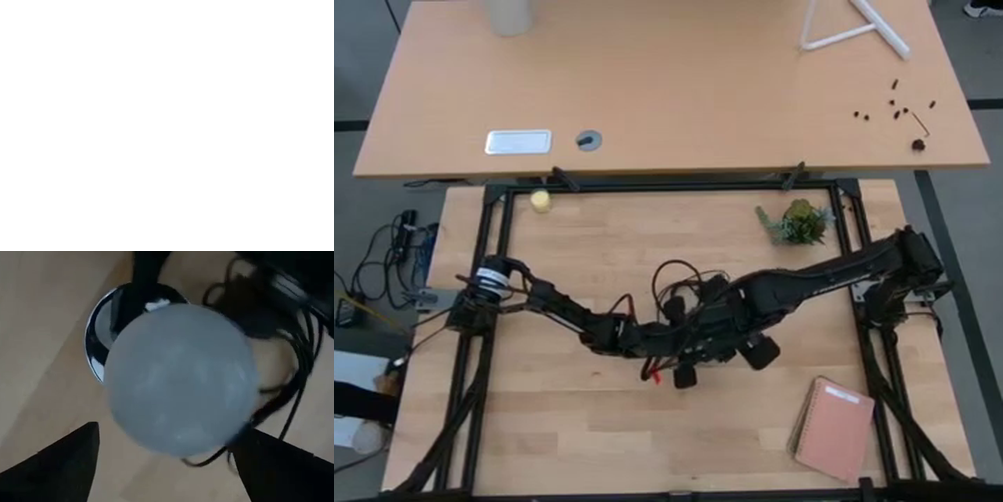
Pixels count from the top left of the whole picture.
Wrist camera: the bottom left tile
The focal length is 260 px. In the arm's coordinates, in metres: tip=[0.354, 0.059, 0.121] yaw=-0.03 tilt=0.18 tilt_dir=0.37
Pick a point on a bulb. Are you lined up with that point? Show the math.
Bulb: pixel (181, 379)
Spot straight below the gripper: (164, 431)
Offset right in the picture ≈ 0.001 m
Offset up in the picture ≈ 0.026 m
Picture right, in the arm's axes = (cos(yaw), sin(yaw)) = (cos(-0.03), sin(-0.03)) = (1.000, -0.030)
Picture up, in the arm's axes = (-sin(yaw), cos(yaw)) = (0.030, 1.000)
Move = offset right × picture right + offset up × picture up = 0.001 × (1.000, -0.030) + 0.026 × (0.030, 1.000) = (0.002, 0.026) m
New position = tip + move = (0.354, 0.059) + (0.002, 0.026) = (0.356, 0.085) m
Distance to move = √(0.002² + 0.026²) = 0.026 m
Lined up (within 0.02 m)? 0.026 ≥ 0.02, so no
